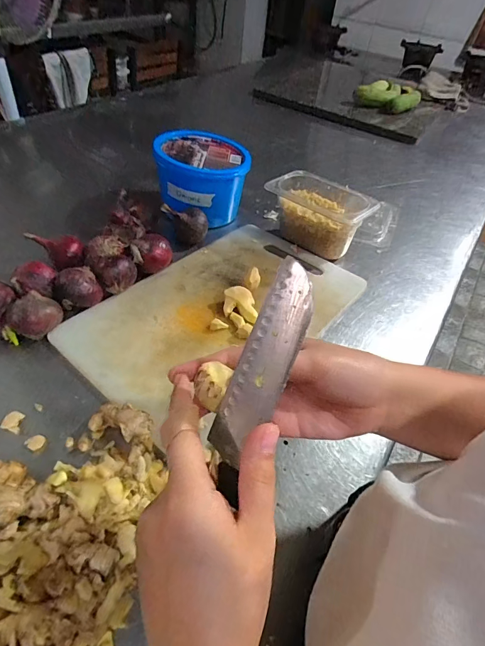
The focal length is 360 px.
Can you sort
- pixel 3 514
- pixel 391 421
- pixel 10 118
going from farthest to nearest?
pixel 10 118 → pixel 3 514 → pixel 391 421

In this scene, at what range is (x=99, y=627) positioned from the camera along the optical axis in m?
0.263

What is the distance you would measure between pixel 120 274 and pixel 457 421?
423 millimetres

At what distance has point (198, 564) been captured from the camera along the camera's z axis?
16.2 centimetres

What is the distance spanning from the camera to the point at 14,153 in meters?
1.236

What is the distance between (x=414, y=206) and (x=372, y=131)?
50.2 centimetres

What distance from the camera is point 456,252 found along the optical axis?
69.2 centimetres

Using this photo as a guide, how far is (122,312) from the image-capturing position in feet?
1.611

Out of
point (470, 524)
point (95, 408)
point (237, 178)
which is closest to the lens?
point (470, 524)

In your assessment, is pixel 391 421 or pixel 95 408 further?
pixel 95 408

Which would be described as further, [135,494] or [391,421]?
[135,494]

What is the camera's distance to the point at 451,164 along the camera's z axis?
1.025m

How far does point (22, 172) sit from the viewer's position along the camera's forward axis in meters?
1.302

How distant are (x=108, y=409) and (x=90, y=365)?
0.252 ft

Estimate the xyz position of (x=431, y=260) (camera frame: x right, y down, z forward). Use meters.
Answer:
(0.344, -0.114, 0.662)

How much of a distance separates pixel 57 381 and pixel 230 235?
37.9 centimetres

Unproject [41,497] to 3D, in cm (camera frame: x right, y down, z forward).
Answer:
(-17.2, 14.9, 31.0)

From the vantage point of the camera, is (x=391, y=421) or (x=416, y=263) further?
(x=416, y=263)

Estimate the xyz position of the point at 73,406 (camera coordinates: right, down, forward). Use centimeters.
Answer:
(-18.4, 9.1, 39.4)

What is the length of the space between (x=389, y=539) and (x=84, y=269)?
1.471 feet

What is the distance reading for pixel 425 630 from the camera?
0.146 m

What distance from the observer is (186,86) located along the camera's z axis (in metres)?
1.353

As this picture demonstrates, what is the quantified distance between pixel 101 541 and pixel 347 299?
0.433 metres
